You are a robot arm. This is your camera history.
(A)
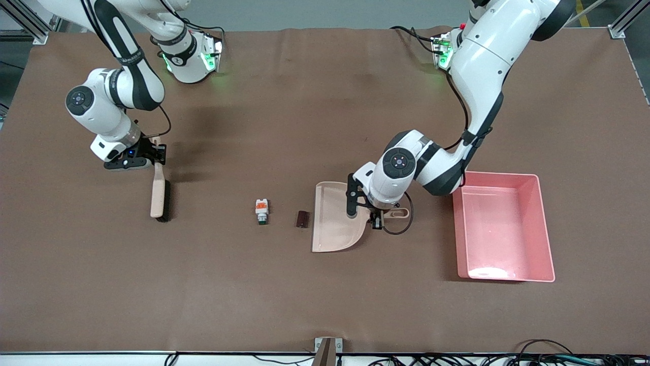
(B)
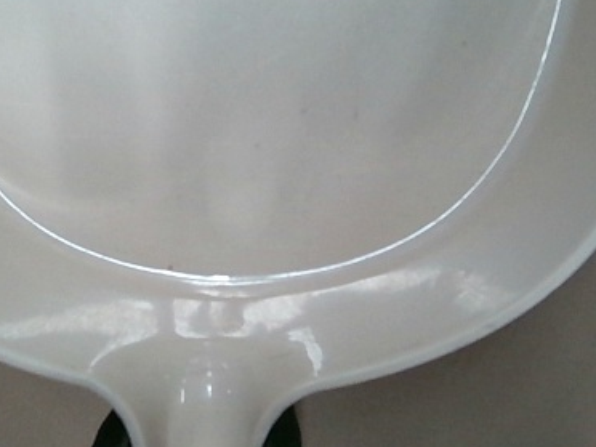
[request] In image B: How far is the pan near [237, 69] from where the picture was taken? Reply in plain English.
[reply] The camera is 18.9 cm from the pan near [237, 69].
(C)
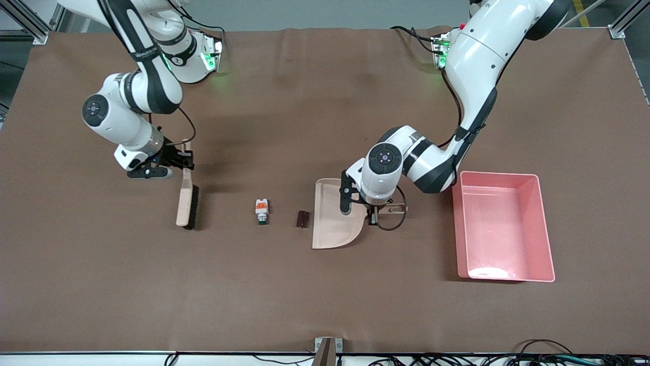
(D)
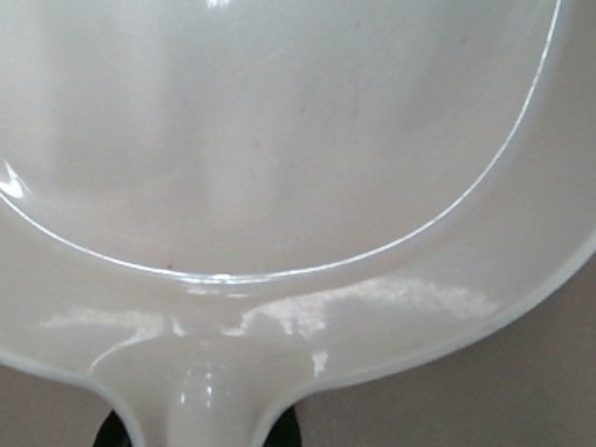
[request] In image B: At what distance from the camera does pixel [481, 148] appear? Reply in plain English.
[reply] Around 19.0 cm.
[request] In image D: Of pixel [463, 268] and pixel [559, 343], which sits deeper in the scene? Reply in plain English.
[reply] Pixel [559, 343] sits farther back.
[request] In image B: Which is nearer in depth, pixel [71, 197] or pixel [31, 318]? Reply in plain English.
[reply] pixel [31, 318]
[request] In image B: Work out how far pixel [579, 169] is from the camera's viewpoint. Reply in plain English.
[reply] Roughly 17.5 cm.
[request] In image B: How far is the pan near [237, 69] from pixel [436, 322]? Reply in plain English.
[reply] The distance is about 9.5 cm.
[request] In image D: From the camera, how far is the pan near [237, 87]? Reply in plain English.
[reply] Roughly 19.5 cm.
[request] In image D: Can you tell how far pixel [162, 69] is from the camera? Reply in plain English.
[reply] 19.4 cm.
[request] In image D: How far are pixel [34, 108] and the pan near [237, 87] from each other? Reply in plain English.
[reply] Around 6.7 cm, point to point.
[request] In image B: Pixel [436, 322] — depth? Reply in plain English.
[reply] Estimated at 15.5 cm.
